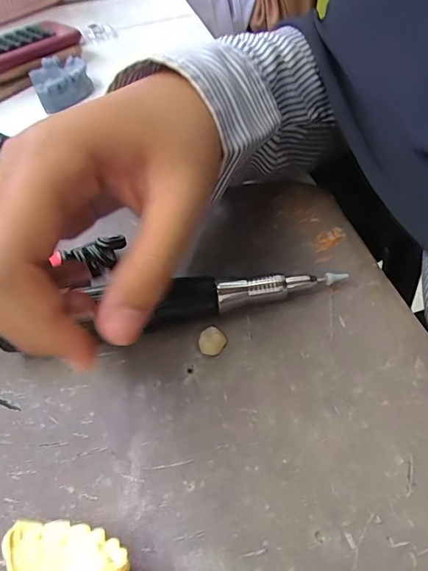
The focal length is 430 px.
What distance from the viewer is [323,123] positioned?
26.9cm

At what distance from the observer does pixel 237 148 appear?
17.6 cm

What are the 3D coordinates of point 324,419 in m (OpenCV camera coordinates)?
(0.047, 0.057, 0.182)

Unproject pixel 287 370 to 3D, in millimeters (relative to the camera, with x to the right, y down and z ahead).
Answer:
(34, 40, 198)

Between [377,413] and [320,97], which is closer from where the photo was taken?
[377,413]

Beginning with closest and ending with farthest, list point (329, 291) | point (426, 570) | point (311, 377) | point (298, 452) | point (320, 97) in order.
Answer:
point (426, 570)
point (298, 452)
point (311, 377)
point (329, 291)
point (320, 97)

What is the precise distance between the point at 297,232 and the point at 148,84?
0.128m

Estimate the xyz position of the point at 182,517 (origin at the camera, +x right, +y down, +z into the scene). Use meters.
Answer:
(-0.012, 0.088, 0.161)

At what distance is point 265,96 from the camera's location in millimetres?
202

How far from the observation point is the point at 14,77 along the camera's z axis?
42.0cm

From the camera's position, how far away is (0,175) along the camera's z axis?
13.3cm

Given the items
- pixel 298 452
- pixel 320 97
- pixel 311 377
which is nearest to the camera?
pixel 298 452

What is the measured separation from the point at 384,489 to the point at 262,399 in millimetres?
58

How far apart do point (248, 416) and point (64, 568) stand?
0.087 m

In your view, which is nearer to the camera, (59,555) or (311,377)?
(59,555)

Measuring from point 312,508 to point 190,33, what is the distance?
23.40 inches

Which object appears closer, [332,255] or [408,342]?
[408,342]

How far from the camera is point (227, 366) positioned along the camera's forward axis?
20.2cm

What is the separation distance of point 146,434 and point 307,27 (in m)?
0.275

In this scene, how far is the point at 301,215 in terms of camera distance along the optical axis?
0.268 meters

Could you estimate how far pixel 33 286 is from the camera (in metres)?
0.123

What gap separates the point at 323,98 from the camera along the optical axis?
0.262m

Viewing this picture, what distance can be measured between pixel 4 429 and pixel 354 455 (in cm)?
15.2
